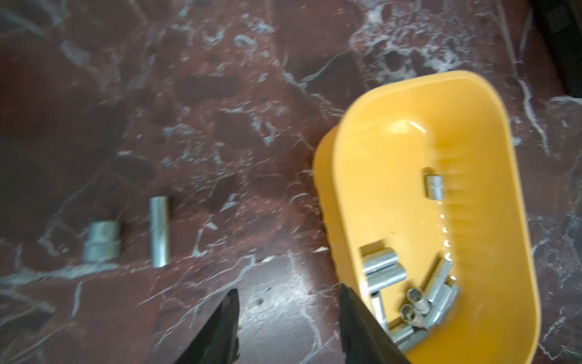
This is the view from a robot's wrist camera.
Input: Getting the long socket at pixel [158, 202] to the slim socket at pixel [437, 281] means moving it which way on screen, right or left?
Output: Right.
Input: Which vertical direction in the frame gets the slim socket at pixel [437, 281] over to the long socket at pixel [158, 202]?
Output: Up.
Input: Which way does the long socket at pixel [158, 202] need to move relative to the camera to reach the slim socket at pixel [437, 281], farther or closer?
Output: Farther.
